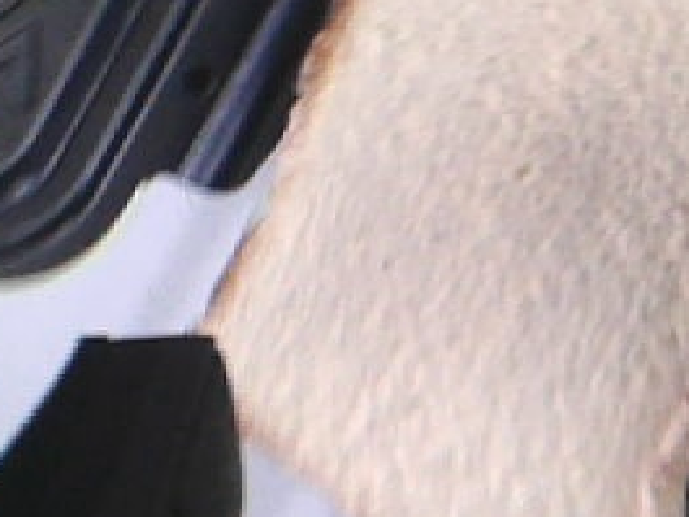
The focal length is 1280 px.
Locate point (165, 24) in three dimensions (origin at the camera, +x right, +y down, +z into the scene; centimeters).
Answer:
(-3.6, -4.7, 25.9)

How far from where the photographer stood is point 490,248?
0.720ft

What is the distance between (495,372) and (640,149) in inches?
1.79

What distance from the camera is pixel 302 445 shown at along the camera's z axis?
0.792 feet

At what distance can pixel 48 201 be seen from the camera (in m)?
0.27

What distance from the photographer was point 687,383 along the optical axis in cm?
19.7

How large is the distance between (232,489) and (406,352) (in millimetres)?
117

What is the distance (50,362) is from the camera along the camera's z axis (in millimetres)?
402

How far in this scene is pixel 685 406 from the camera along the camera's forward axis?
0.648 ft

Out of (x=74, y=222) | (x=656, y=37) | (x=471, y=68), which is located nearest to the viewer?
(x=656, y=37)

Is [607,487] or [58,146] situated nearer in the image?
[607,487]

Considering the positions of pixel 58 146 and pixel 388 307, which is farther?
pixel 58 146

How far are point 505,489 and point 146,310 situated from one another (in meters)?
0.19

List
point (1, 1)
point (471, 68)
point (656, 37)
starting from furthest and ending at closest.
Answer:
1. point (1, 1)
2. point (471, 68)
3. point (656, 37)

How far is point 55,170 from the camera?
26.2cm

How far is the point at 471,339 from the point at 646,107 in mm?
50

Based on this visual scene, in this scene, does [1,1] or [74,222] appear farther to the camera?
[74,222]

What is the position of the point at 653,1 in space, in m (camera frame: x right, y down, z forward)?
(0.050, -0.041, 0.199)

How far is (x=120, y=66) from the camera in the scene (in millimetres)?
259

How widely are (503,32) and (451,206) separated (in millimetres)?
32

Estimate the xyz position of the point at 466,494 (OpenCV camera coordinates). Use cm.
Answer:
(2.1, 3.9, 21.9)

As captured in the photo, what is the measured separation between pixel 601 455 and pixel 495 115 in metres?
0.06

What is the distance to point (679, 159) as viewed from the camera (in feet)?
0.65
